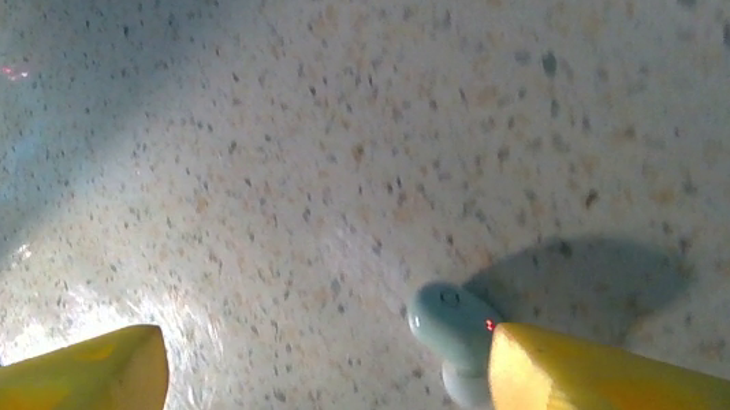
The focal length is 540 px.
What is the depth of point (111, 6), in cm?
21.1
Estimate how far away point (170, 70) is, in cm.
19.0
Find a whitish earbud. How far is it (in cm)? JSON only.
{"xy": [451, 321], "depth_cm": 12.1}
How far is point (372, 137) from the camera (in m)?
0.140
